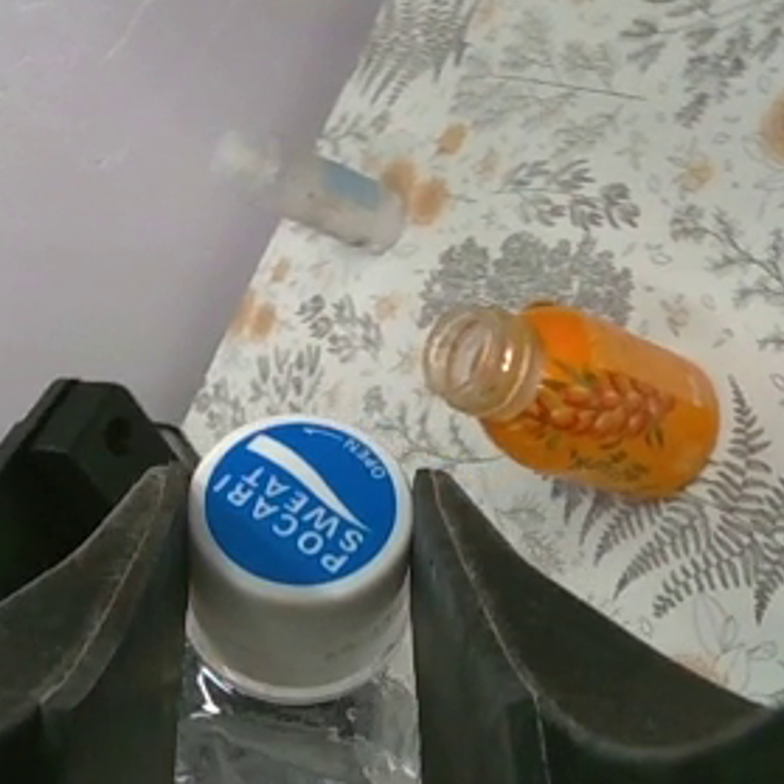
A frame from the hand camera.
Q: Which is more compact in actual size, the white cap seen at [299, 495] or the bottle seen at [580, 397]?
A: white cap
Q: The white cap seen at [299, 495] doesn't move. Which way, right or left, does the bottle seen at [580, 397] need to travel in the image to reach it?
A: left
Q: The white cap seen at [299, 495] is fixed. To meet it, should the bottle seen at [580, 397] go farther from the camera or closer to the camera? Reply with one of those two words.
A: closer
